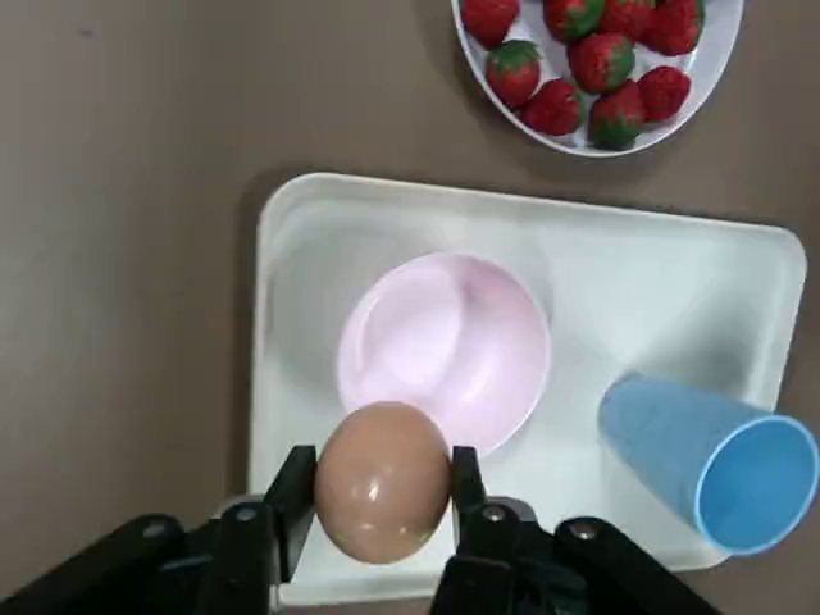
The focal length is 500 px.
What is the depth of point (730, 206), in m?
0.350
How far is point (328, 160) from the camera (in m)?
0.283
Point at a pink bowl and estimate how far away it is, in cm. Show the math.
Pixel: (449, 338)
Edge pixels: (351, 315), (546, 378)
Size in pixels = √((546 − 351)² + (378 − 315)²) = 205 px
Physical size ≈ 12.0 cm
Depth = focal length × physical size / size in pixels = 500 × 12.0 / 205 = 29.3 cm
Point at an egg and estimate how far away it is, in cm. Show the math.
Pixel: (382, 473)
Edge pixels: (381, 402), (381, 563)
Size in pixels = 563 − 402 = 161 px
Physical size ≈ 4.5 cm
Depth = focal length × physical size / size in pixels = 500 × 4.5 / 161 = 14.0 cm
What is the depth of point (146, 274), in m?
0.271
